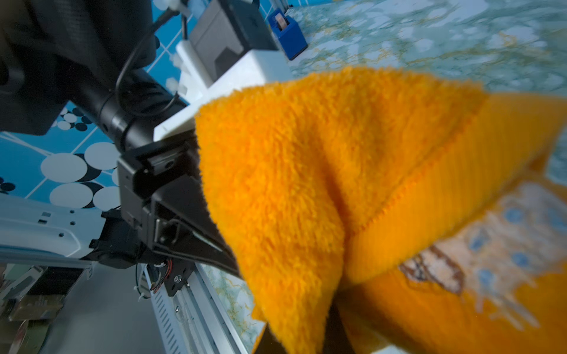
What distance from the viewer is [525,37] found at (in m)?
0.291

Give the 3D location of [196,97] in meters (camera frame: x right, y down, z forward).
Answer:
(-0.054, -0.039, 0.107)

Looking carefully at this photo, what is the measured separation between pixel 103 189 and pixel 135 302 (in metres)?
0.321

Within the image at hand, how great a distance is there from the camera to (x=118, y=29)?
131 mm

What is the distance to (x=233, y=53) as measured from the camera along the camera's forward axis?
0.091 metres

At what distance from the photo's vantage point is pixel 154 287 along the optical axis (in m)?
0.413

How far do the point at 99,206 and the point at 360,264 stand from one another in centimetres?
77.9

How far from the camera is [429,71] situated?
33.8cm

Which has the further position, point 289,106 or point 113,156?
point 113,156

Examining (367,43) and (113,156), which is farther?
(113,156)

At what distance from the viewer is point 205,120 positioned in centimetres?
6.3

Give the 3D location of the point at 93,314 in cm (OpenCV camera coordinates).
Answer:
(-48.4, 31.5, 47.4)

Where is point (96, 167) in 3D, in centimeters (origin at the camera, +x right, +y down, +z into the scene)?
(-53.2, -1.4, 52.8)

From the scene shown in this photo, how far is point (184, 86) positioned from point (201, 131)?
0.222ft

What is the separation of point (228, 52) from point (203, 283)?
0.393 metres

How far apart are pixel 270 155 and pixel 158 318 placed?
497mm

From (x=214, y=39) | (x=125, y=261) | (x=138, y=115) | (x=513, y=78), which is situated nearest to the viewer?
(x=214, y=39)

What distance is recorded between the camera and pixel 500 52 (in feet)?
0.977

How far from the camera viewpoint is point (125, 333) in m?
0.403

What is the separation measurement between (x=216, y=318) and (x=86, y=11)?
1.235 feet

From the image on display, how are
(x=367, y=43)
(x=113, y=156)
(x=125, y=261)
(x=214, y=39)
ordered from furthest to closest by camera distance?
1. (x=113, y=156)
2. (x=367, y=43)
3. (x=125, y=261)
4. (x=214, y=39)

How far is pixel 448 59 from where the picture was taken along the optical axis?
13.07 inches

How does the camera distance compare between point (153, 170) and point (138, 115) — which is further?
point (138, 115)
